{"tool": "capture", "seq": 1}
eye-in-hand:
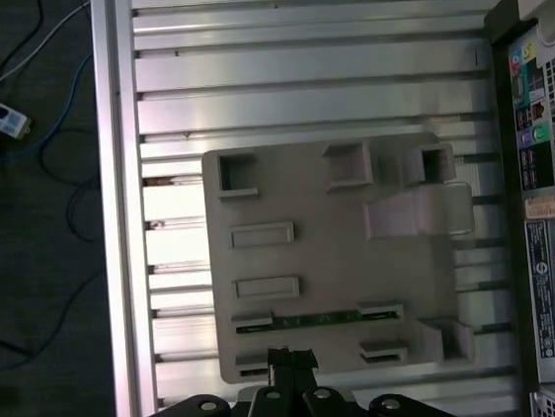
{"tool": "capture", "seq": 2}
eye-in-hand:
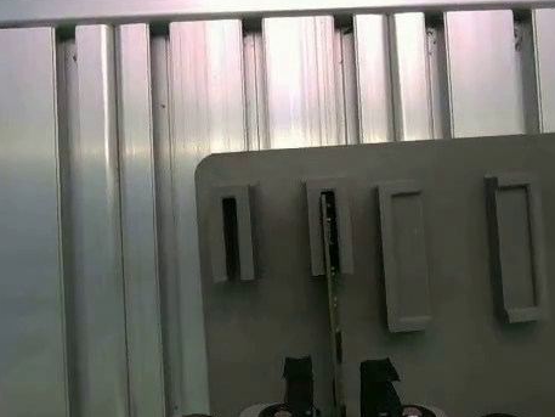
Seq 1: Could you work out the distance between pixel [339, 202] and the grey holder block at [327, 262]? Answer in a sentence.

It's about 54 mm.

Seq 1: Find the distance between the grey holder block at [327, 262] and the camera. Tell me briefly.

348 mm, roughly.

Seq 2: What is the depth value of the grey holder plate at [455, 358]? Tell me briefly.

Estimated at 194 mm.

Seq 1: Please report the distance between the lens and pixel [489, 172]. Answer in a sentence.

It's 370 mm away.

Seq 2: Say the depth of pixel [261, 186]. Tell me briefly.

Roughly 198 mm from the viewpoint.

